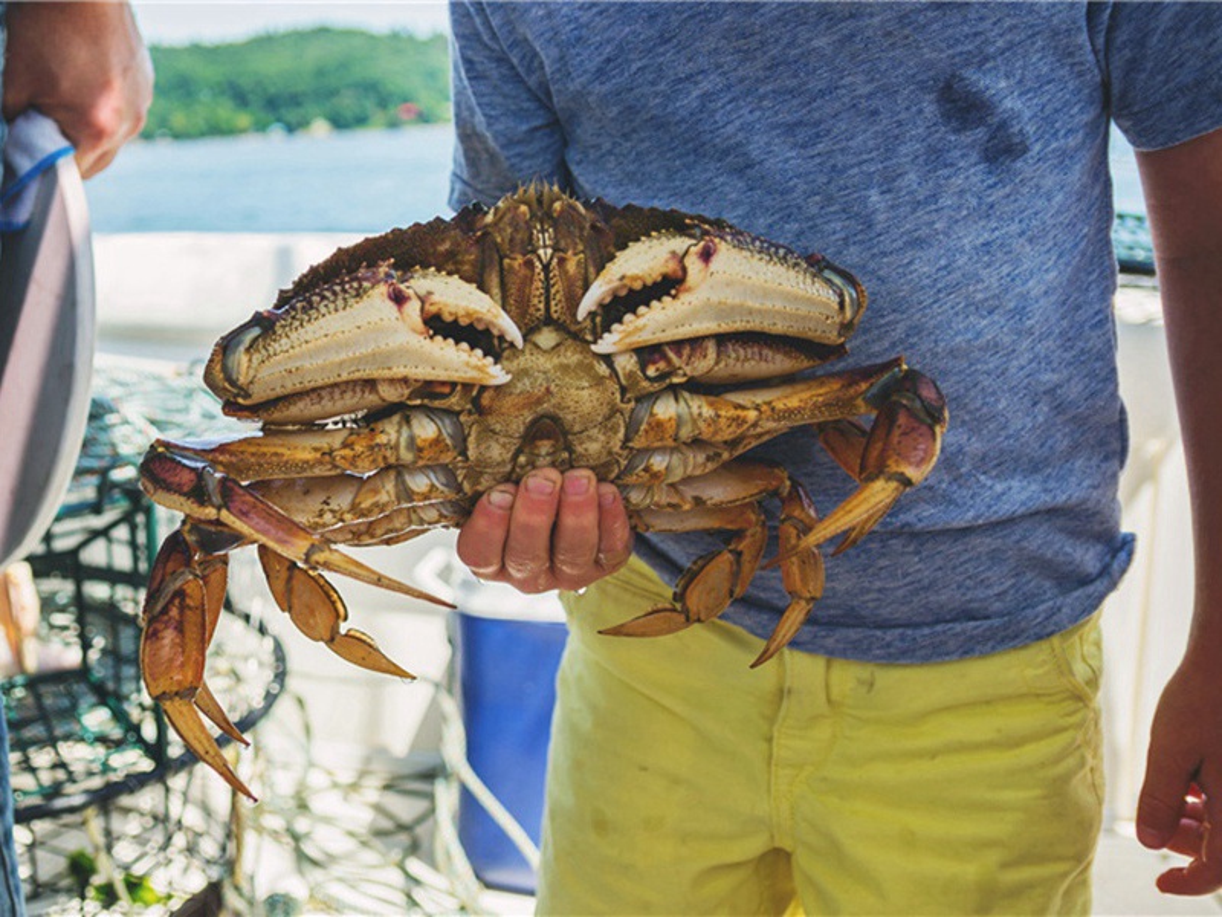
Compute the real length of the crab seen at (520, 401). 10.2 inches
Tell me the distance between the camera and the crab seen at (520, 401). 23.0 inches
